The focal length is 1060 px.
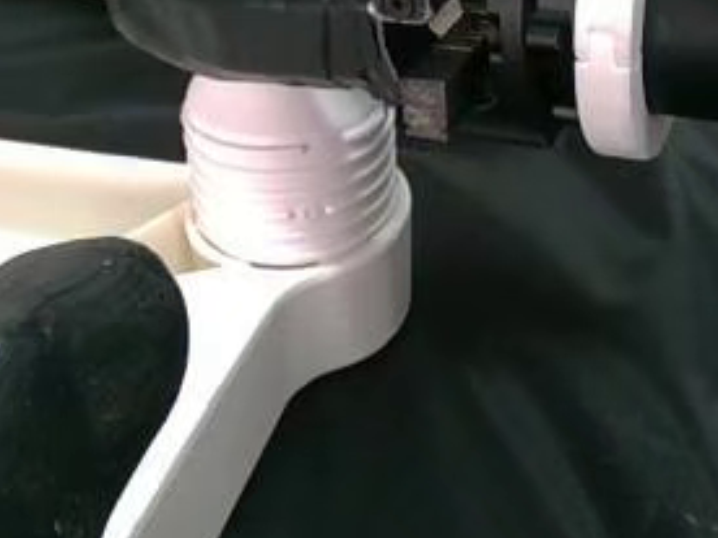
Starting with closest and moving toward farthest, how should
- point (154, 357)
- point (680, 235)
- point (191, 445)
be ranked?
point (154, 357), point (191, 445), point (680, 235)

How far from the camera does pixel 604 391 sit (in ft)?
0.79

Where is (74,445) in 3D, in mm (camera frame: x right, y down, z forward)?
(-20, 13, 78)

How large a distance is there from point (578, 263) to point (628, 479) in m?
0.07

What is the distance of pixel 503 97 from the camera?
7.74 inches

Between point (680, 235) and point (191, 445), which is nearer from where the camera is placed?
point (191, 445)

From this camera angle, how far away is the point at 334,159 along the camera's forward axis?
0.23m

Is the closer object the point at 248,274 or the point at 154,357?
the point at 154,357

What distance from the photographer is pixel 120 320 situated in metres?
0.09

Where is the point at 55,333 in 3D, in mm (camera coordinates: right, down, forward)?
(-22, 5, 77)

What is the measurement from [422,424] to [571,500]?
0.04 metres

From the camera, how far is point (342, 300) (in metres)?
0.24

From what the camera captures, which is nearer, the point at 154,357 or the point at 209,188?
the point at 154,357

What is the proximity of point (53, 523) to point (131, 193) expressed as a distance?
0.22m

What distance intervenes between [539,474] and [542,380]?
27mm

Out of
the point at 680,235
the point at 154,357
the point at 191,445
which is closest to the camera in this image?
the point at 154,357

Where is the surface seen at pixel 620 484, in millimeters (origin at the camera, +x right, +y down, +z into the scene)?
(54, 44, 220)

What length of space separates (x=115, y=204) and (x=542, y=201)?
0.388 feet

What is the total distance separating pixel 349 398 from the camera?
24.8 cm

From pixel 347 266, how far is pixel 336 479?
0.05 meters

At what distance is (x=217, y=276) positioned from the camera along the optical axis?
9.45 inches

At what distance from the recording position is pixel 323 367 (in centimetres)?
25.1

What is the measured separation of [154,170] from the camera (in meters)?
0.28
